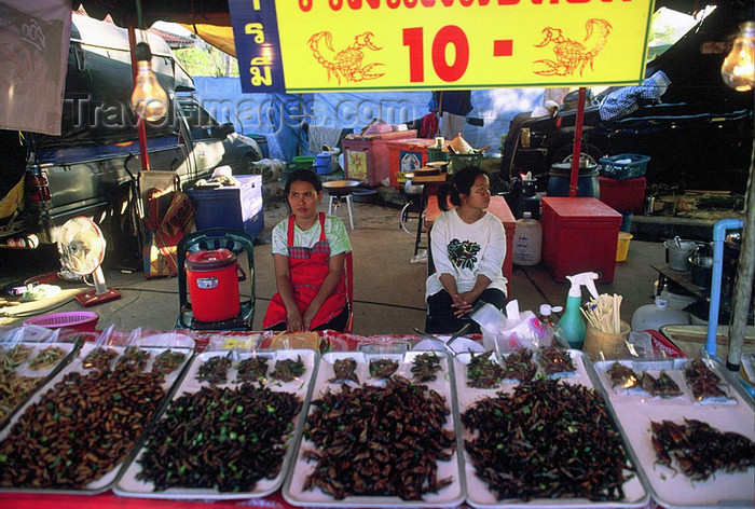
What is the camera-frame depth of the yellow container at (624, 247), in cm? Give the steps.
Edges: (625, 232), (622, 262)
Real size parallel to the image plane ≈ 36.4 cm
Size in pixels = sqrt((625 - 622)^2 + (262 - 232)^2) = 30 px
Focal length ≈ 480 px
Distance = focal length * real size / size in pixels = 480 * 36.4 / 30 = 582.4 cm
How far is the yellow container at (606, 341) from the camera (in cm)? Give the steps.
Edges: (584, 339), (627, 339)
Real size parallel to the image plane ≈ 18.5 cm
Size in pixels = 627 - 584 = 43 px
Distance = focal length * real size / size in pixels = 480 * 18.5 / 43 = 206.5 cm
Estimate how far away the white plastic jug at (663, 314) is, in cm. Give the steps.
Edges: (631, 325), (688, 315)
Real size parallel to the image plane ≈ 39.6 cm
Size in pixels = sqrt((688 - 631)^2 + (325 - 315)^2) = 58 px
Distance = focal length * real size / size in pixels = 480 * 39.6 / 58 = 327.7 cm
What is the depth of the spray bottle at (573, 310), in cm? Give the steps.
Edges: (585, 272), (571, 347)
Real size parallel to the image plane ≈ 36.0 cm
Size in pixels = sqrt((585 - 571)^2 + (347 - 272)^2) = 76 px
Distance = focal length * real size / size in pixels = 480 * 36.0 / 76 = 227.4 cm
